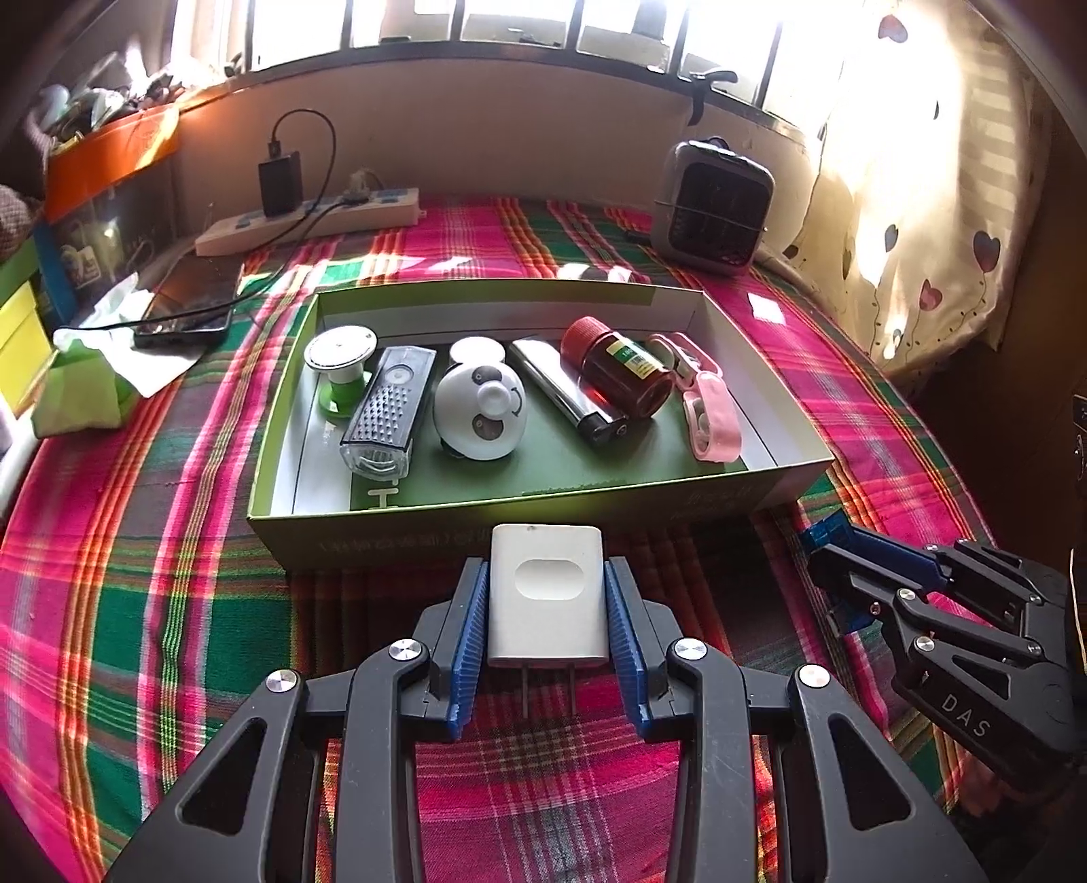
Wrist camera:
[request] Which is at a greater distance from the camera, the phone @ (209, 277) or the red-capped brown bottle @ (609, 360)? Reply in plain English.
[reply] Of the phone @ (209, 277) and the red-capped brown bottle @ (609, 360), the more remote from the camera is the phone.
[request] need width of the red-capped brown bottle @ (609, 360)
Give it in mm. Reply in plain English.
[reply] The physical width of the red-capped brown bottle @ (609, 360) comes out to 30 mm.
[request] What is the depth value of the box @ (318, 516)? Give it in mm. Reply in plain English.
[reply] The camera sees the box @ (318, 516) at a depth of 112 mm.
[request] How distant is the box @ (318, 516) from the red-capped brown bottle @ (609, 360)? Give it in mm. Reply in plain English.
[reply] The 3D distance between the red-capped brown bottle @ (609, 360) and the box @ (318, 516) comes to 145 mm.
